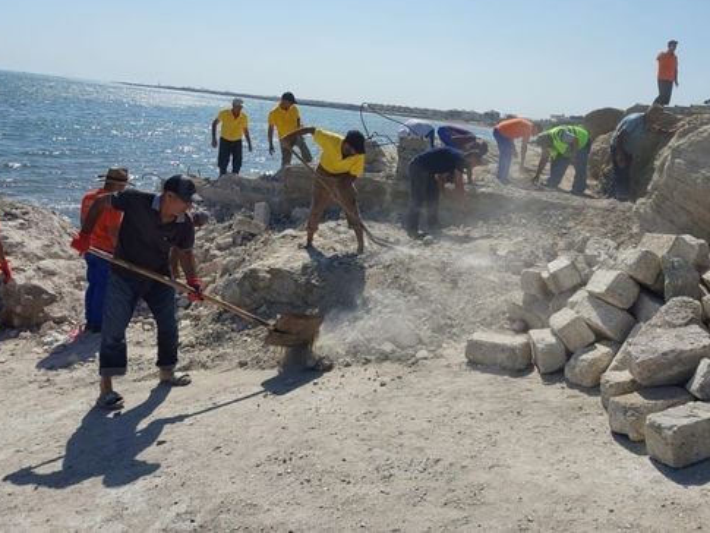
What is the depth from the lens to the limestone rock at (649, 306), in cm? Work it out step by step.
Opposite edges: (653, 293), (637, 322)
Actual size parallel to the image plane ~ 22.5 cm
Size in the image = sqrt((653 - 637)**2 + (322 - 293)**2) = 33 px
Focal length ~ 640 px
Distance from the camera = focal length * actual size / size in the image = 640 * 22.5 / 33 = 436.4 cm
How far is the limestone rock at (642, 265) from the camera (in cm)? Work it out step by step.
Opposite edges: (619, 267), (661, 268)
Actual size parallel to the image plane ~ 30.1 cm
Size in the image = sqrt((661 - 619)**2 + (268 - 267)**2) = 42 px
Distance from the camera = focal length * actual size / size in the image = 640 * 30.1 / 42 = 458.7 cm
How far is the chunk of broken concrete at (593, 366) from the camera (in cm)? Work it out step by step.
Opposite edges: (600, 342), (575, 387)
Actual size parallel to the image plane ~ 33.8 cm
Size in the image = sqrt((600 - 575)**2 + (387 - 342)**2) = 51 px
Distance from the camera = focal length * actual size / size in the image = 640 * 33.8 / 51 = 424.2 cm
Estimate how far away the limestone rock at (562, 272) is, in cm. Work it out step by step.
Opposite edges: (562, 255), (562, 293)
Actual size parallel to the image plane ~ 29.8 cm
Size in the image = 293 - 255 = 38 px
Distance from the camera = focal length * actual size / size in the image = 640 * 29.8 / 38 = 501.9 cm
